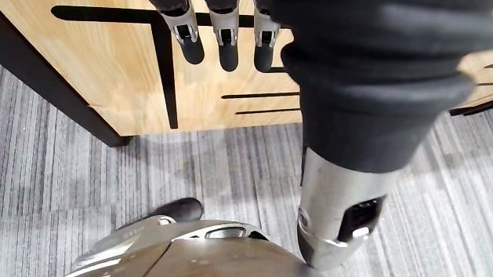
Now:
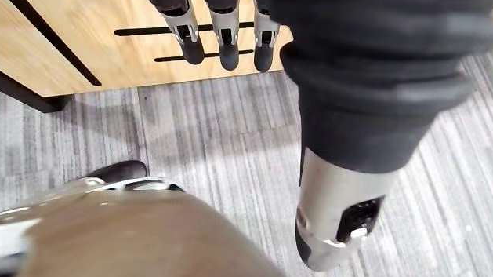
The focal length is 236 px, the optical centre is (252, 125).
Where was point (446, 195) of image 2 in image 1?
[475, 246]
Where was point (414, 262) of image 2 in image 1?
out of view
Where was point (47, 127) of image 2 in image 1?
[112, 161]
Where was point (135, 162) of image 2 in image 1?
[192, 199]
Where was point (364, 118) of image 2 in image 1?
on the gripper
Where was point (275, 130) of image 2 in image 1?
hidden
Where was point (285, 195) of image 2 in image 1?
hidden
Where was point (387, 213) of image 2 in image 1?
[423, 263]
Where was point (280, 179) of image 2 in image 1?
hidden
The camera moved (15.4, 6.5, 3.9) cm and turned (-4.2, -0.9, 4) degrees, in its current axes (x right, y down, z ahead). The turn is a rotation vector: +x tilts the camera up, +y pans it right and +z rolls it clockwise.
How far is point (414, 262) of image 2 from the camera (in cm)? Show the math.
Same point in image 1: out of view, so can't triangulate
Depth ≈ 65.9 cm
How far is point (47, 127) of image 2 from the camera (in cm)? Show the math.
Same point in image 1: (112, 161)
Lens distortion: small
Corrected for the turn = (112, 161) rotated by (4.2, 0.9, -4) degrees = (120, 153)
Shift in x = 120 - 47 = 73 px
Pixels from centre = 120 - 252 = -132 px
Depth = (focal length * move right - pixels from centre * move ahead) / shift = (236 * 15.4 - (-132) * 3.9) / 73 = (3634.4 - (-514.8)) / 73 = 4149.2 / 73 = 56.8 cm
